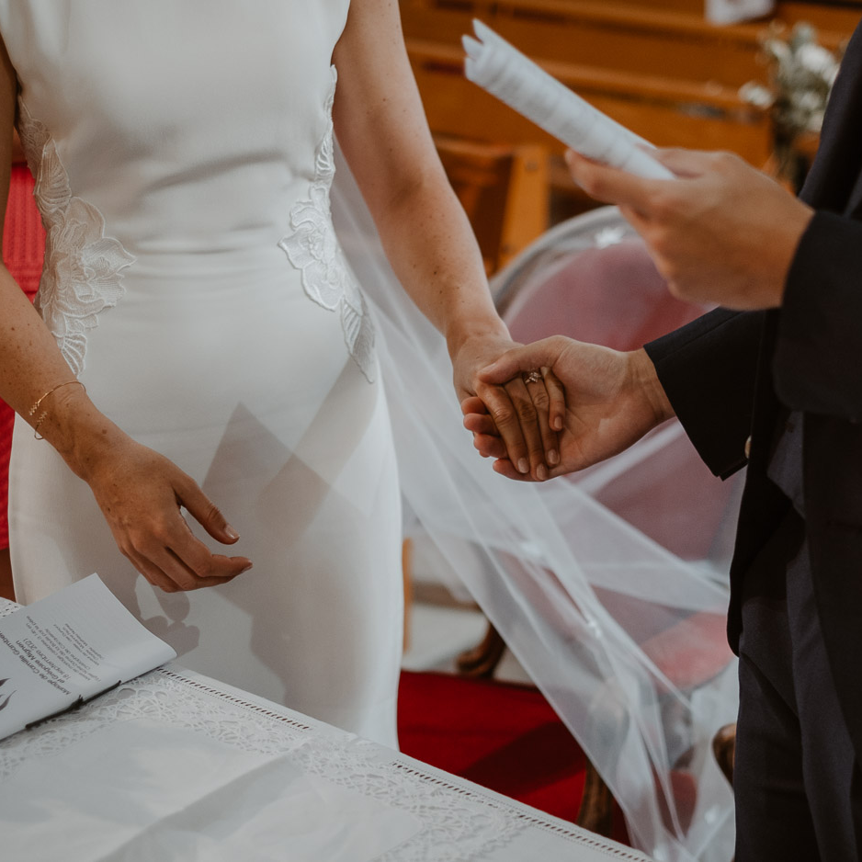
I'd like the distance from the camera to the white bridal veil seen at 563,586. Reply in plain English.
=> Roughly 1.70m from the viewpoint.
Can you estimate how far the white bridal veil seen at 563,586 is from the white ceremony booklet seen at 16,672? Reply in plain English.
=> The distance is about 0.72m.
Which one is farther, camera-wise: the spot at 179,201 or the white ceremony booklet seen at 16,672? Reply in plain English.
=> Looks like the spot at 179,201.
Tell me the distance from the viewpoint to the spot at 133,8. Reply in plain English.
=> Its depth is about 1.24m.
